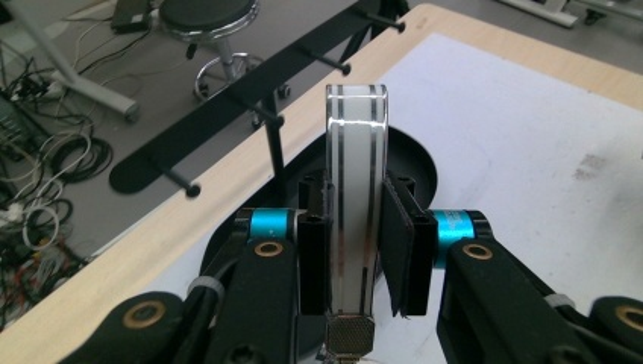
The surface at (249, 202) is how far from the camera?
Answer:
approximately 351 millimetres
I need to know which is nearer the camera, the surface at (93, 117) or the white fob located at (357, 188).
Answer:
the white fob located at (357, 188)
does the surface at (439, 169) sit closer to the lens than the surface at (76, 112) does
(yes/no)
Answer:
yes
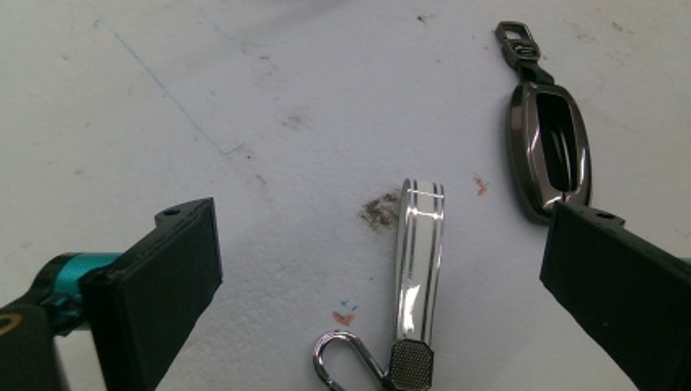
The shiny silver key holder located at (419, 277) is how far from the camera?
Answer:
approximately 144 millimetres
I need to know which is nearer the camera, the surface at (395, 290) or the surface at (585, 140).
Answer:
the surface at (395, 290)
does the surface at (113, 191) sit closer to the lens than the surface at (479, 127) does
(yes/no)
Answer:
yes
